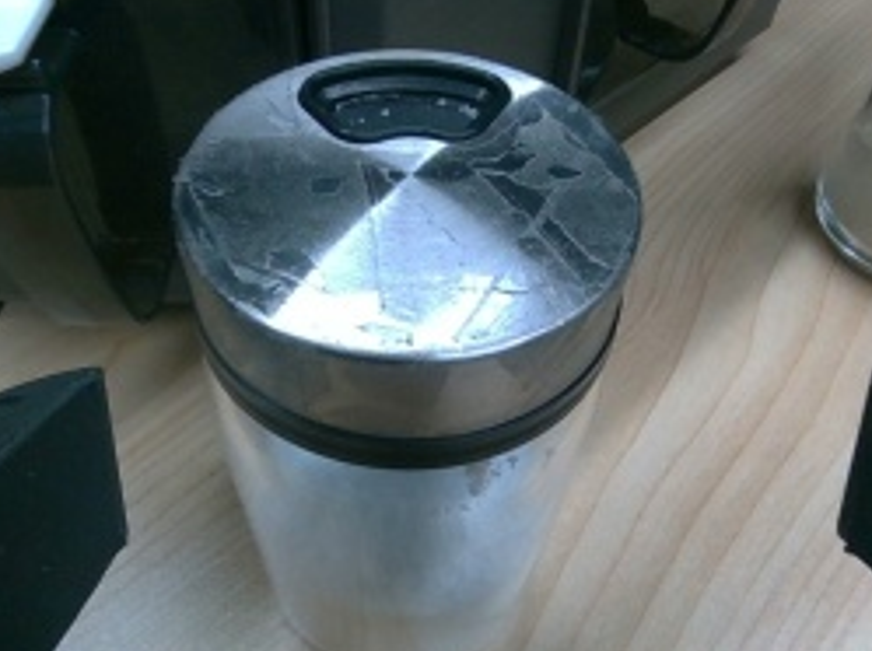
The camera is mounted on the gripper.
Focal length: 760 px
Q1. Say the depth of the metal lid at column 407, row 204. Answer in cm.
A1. 9 cm

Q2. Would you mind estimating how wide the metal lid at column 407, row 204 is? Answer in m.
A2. 0.05 m

